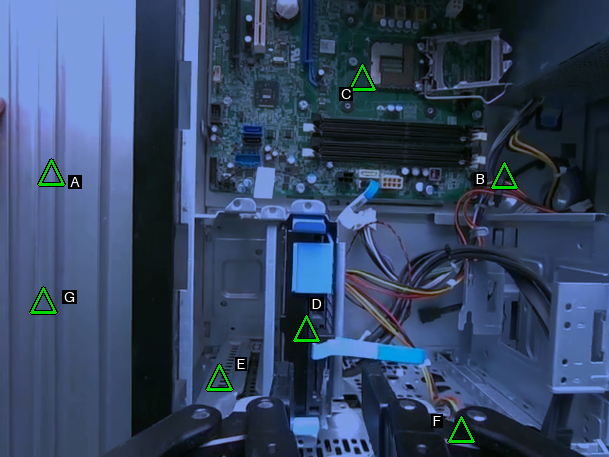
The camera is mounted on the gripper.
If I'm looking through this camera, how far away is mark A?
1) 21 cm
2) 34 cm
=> 2)
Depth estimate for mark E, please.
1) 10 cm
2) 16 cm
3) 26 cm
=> 3)
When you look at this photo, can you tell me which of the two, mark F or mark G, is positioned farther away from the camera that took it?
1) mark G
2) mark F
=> 1)
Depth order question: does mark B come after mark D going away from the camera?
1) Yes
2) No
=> 1)
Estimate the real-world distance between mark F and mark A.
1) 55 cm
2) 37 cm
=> 2)
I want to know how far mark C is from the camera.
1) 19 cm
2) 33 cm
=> 2)
